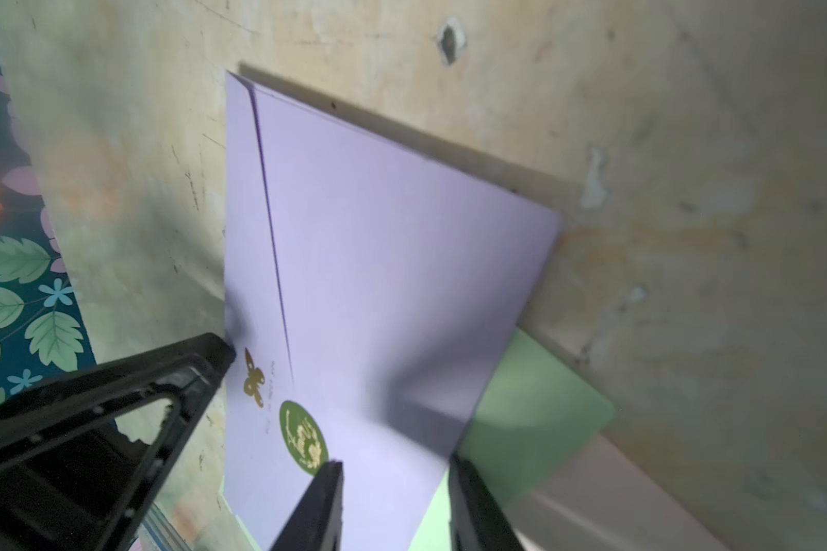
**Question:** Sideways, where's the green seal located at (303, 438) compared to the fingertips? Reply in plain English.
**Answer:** For the fingers to line up with the green seal located at (303, 438), the hand should shift 3.5 cm left.

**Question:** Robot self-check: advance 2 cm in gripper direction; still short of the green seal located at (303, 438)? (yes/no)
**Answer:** Yes

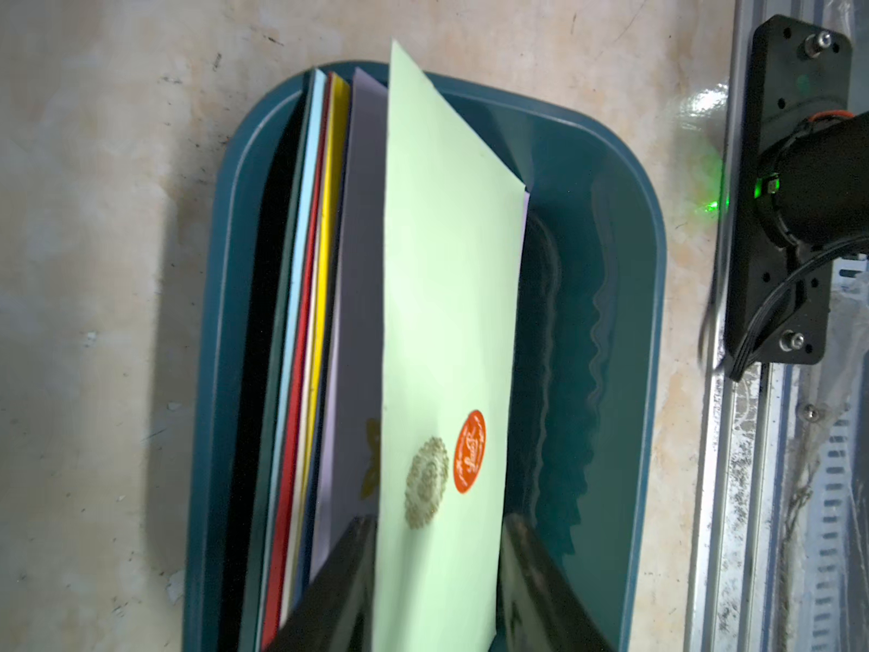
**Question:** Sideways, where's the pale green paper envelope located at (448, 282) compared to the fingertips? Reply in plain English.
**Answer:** For the fingers to line up with the pale green paper envelope located at (448, 282), the hand should shift 0.1 cm right.

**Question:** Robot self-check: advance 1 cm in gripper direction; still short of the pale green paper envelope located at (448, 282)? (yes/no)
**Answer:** Yes

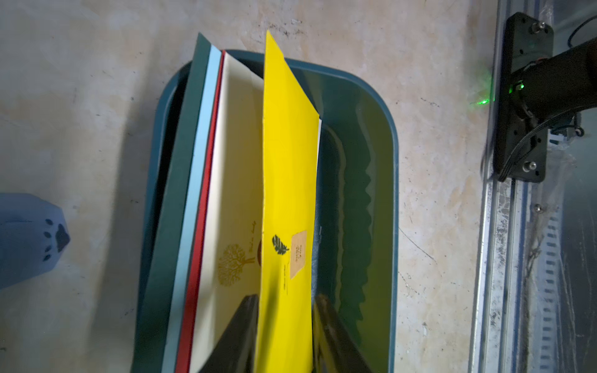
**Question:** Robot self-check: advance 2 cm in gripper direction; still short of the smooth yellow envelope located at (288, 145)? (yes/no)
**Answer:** Yes

